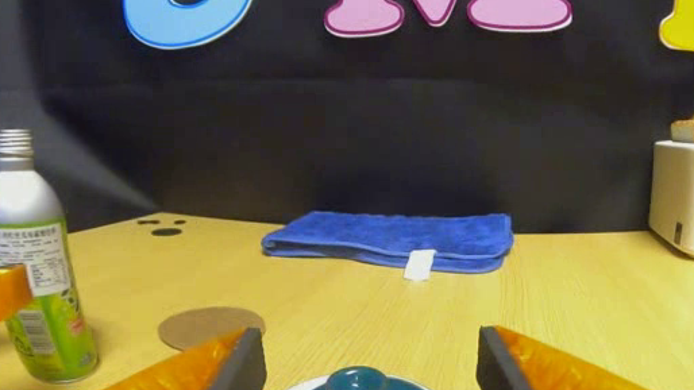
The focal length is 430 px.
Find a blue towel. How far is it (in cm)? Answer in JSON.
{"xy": [377, 240], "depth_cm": 63.6}
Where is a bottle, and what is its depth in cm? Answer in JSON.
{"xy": [23, 227], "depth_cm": 19.1}
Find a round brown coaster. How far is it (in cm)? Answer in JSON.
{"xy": [191, 328], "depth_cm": 34.6}
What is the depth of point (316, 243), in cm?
63.6
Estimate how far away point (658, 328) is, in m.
0.30
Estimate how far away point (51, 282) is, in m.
0.20
